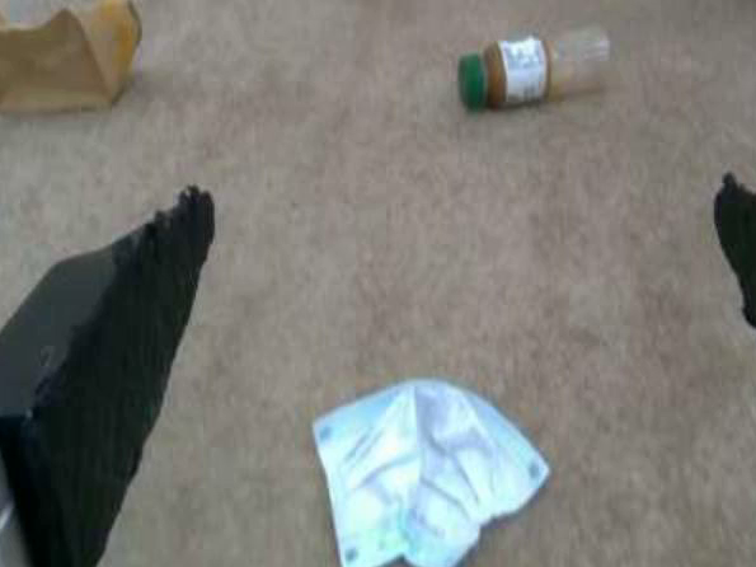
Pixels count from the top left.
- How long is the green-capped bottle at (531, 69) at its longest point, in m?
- 0.173 metres
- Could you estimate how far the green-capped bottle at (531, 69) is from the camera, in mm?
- 642 millimetres
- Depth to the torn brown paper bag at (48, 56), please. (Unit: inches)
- 24.8 inches
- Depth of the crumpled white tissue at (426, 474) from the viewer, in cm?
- 36.5 centimetres
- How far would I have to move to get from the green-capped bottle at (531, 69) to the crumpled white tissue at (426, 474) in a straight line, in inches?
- 14.8 inches
